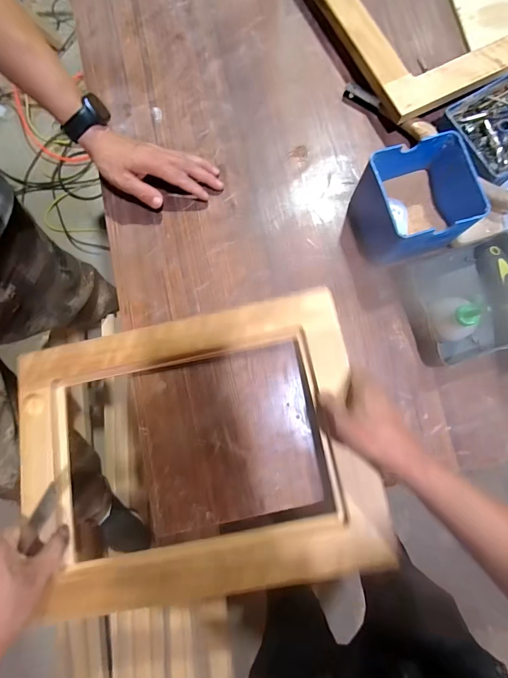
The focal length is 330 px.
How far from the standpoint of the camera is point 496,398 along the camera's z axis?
0.498 metres

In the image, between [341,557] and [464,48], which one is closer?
[341,557]

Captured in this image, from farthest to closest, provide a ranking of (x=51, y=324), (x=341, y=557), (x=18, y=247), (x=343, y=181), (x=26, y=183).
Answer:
(x=26, y=183)
(x=51, y=324)
(x=18, y=247)
(x=343, y=181)
(x=341, y=557)

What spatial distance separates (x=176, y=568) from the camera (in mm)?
423

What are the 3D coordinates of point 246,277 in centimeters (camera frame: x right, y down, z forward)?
(-1.1, -9.5, 51.8)

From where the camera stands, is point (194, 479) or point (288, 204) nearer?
point (194, 479)

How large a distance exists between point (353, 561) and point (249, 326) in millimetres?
314

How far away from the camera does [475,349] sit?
49.3 cm

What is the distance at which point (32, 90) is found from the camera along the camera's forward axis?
41.5 cm

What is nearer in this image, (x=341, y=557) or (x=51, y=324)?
(x=341, y=557)

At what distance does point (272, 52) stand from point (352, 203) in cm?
29.9

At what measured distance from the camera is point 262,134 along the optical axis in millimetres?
546

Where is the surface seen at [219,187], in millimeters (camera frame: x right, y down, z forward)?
(-54, -241, 532)

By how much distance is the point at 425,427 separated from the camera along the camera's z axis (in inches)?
19.12

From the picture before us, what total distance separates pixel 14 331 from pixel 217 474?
1.627ft

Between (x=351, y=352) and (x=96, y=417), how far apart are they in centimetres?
102.8

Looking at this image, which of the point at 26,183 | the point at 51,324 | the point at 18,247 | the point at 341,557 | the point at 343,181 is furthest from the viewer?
the point at 26,183

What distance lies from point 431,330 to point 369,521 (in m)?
0.261

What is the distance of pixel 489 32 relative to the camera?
534mm

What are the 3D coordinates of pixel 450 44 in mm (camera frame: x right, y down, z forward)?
(321, -480, 544)

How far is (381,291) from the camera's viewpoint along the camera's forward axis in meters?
0.511

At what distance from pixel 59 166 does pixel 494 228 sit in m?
1.531

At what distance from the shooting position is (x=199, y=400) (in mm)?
496
